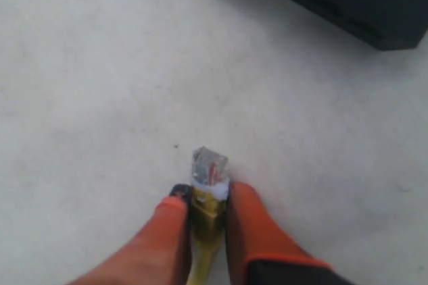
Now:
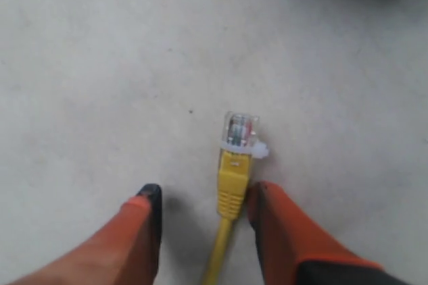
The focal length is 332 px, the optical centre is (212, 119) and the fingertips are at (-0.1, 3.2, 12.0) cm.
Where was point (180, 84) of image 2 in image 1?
[166, 119]
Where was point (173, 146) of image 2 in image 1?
[157, 178]
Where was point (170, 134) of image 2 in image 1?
[155, 166]
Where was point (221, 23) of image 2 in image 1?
[208, 65]
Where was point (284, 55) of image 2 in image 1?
[266, 97]
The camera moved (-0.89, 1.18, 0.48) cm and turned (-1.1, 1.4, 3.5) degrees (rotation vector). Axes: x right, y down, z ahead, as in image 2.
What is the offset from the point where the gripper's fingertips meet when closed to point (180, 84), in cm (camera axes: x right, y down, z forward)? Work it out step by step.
Same point in image 1: (166, 119)
Lens distortion: small
Corrected for the turn = (166, 119) rotated by (1.1, -1.4, -3.5) degrees = (158, 116)
Parallax in y = 116 - 84 = 32 px
Pixels from centre = 116 - 119 = -3 px
Depth = (focal length · move down - pixels from centre · move ahead) / parallax = (332 · 1.18 - (-3) · 0.48) / 32 = (391.76 - (-1.44)) / 32 = 393.2 / 32 = 12.3 cm
Right of the camera = (x - centre x) · depth / focal length = (180 - 212) · 12.3 / 332 = -1.2 cm
Down from the camera = (y - centre y) · depth / focal length = (84 - 119) · 12.3 / 332 = -1.3 cm
Offset = (right, down, depth) - fingertips = (-1.2, -1.3, 12.3) - (-0.1, 3.2, 12.0) = (-1.1, -4.5, 0.3) cm
Would closing now pinch that exact spot? no
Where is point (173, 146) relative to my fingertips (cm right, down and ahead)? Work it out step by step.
Same point in image 1: (157, 178)
Lens distortion: small
Corrected for the turn = (157, 178) rotated by (1.1, -1.4, -3.5) degrees = (152, 175)
Parallax in y = 175 - 146 = 29 px
Pixels from centre = 175 - 119 = 56 px
Depth = (focal length · move down - pixels from centre · move ahead) / parallax = (332 · 1.18 - 56 · 0.48) / 29 = (391.76 - 26.88) / 29 = 364.88 / 29 = 12.6 cm
Right of the camera = (x - centre x) · depth / focal length = (173 - 212) · 12.6 / 332 = -1.5 cm
Down from the camera = (y - centre y) · depth / focal length = (146 - 119) · 12.6 / 332 = 1.0 cm
Offset = (right, down, depth) - fingertips = (-1.5, 1.0, 12.6) - (-0.1, 3.2, 12.0) = (-1.4, -2.2, 0.6) cm
Would closing now pinch that exact spot? maybe
